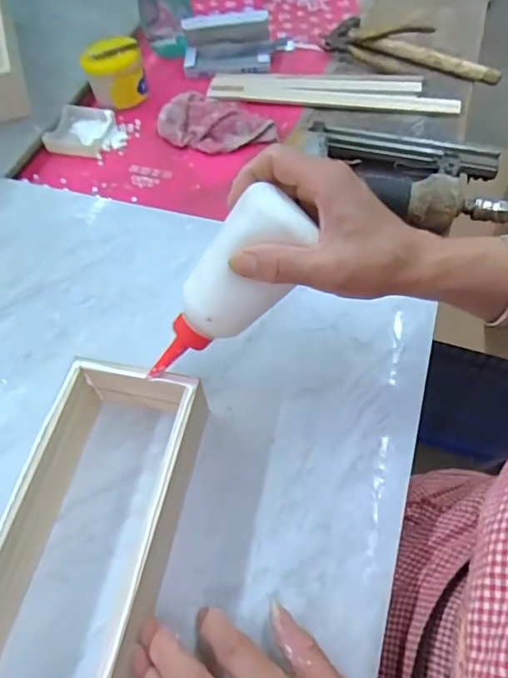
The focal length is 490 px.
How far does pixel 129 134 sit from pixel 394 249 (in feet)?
1.60

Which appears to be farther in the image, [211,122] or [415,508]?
[211,122]

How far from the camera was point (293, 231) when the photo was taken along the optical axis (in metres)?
0.29

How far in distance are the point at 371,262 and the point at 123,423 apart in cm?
23.9

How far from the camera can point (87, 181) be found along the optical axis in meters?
0.60

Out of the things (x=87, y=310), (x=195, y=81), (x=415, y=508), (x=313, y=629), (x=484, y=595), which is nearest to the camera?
(x=484, y=595)

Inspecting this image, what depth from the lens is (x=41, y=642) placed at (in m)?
0.33

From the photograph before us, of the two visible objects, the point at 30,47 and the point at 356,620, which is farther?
the point at 30,47

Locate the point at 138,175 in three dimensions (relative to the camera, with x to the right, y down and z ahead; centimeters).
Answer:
(-14.3, -20.2, 60.8)

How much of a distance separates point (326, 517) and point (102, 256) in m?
0.34

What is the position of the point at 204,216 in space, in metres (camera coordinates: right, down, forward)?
(-0.054, -0.132, 0.533)

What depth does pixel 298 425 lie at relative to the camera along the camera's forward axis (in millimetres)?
398

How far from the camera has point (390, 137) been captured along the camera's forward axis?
56.9 centimetres

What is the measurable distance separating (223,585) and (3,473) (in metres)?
0.20

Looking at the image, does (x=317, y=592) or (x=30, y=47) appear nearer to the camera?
(x=317, y=592)

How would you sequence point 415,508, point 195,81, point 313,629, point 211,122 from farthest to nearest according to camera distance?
1. point 195,81
2. point 211,122
3. point 415,508
4. point 313,629

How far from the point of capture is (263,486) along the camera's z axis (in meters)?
0.37

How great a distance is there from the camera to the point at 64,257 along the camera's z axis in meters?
0.51

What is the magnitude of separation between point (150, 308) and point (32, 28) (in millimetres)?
616

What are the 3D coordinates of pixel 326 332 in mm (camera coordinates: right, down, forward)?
(65, -6, 446)

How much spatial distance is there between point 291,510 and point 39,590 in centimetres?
18.5

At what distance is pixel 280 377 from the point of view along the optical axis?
0.42 m

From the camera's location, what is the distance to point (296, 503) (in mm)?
366
